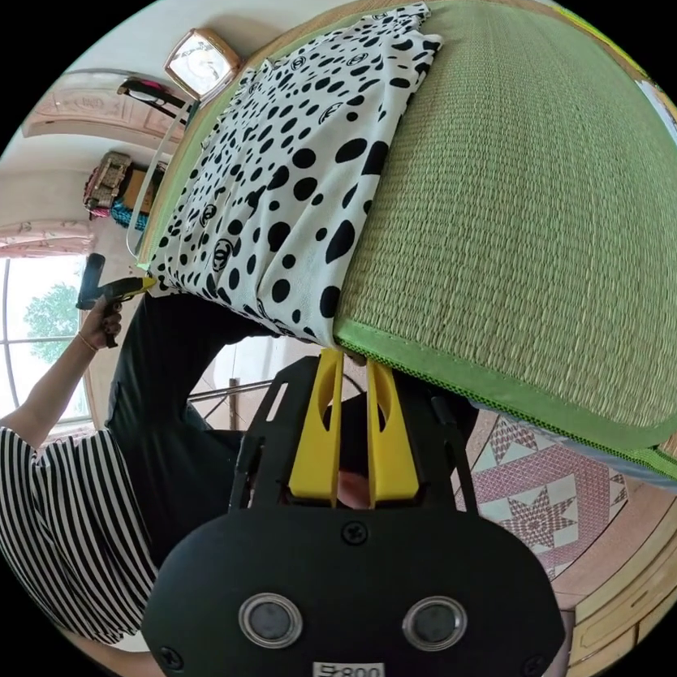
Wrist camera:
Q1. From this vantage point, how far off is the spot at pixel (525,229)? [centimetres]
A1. It's roughly 9.7 centimetres from the lens.

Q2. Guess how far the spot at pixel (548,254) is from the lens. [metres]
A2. Maybe 0.089 metres.

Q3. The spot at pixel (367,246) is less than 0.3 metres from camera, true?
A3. Yep.

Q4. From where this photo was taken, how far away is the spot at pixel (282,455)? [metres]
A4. 0.065 metres from the camera.

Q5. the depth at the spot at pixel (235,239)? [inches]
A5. The spot at pixel (235,239) sits about 9.5 inches away.

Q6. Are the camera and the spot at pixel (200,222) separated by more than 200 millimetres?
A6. Yep.

